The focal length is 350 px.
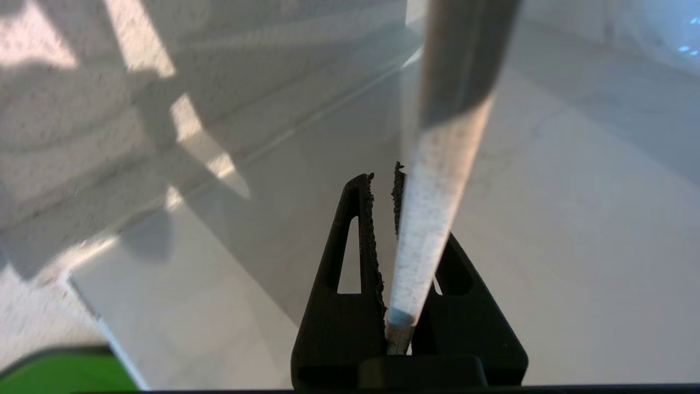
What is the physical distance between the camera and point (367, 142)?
0.338 metres

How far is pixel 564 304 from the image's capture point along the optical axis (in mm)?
255

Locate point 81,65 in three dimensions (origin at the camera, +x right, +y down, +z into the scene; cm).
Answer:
(-16.2, -8.0, 20.9)

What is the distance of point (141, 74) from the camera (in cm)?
23.9

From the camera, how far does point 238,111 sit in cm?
31.1

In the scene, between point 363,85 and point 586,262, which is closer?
point 586,262

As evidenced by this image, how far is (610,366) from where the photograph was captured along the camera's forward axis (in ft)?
0.765

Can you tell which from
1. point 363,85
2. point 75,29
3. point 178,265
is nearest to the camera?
point 75,29

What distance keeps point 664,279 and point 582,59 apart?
27.8cm

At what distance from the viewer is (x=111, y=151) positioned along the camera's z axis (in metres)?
0.252

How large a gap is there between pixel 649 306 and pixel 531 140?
0.165 m

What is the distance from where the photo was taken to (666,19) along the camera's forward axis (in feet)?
1.419

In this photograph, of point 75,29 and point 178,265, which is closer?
point 75,29

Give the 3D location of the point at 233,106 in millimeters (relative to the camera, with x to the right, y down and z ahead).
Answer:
(-103, -80, 306)

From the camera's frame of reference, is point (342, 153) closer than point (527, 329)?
No

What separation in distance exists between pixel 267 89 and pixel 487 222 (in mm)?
228

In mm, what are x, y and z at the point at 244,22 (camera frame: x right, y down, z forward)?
(-84, -137, 273)

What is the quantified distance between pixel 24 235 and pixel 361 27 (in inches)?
13.48

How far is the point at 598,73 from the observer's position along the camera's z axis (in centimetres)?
40.2

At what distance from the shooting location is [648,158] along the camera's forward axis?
32.8cm

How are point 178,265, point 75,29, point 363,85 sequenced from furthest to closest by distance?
1. point 363,85
2. point 178,265
3. point 75,29

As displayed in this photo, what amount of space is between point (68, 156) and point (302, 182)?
16.7cm

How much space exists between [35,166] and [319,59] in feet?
0.806
